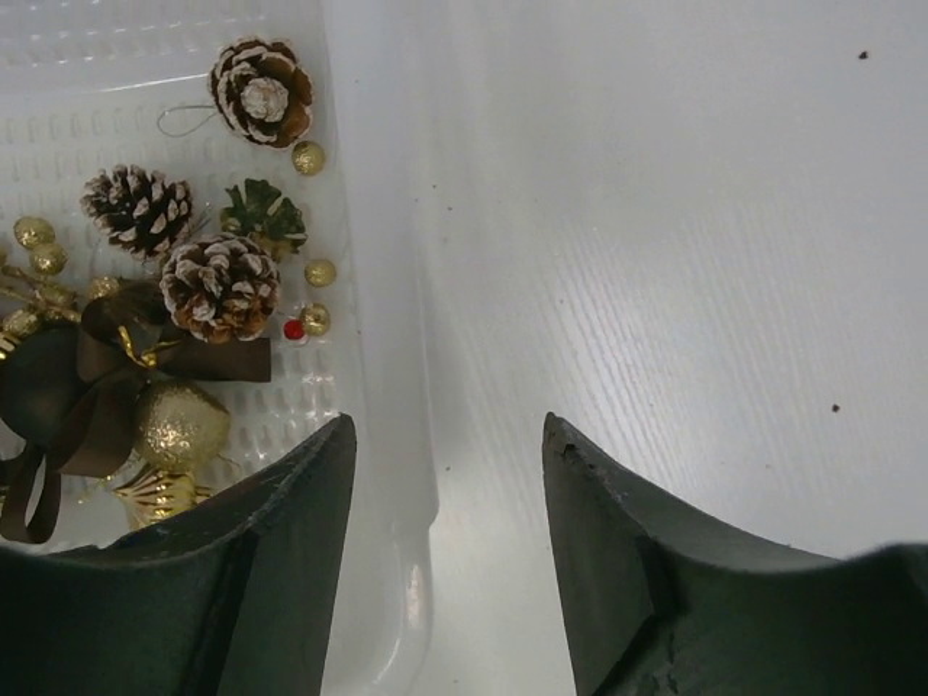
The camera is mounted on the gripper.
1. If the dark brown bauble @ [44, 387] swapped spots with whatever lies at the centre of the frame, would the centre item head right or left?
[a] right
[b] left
[b]
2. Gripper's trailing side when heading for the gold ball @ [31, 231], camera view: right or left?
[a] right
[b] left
[a]
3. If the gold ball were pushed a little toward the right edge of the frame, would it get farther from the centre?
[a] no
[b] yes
[a]
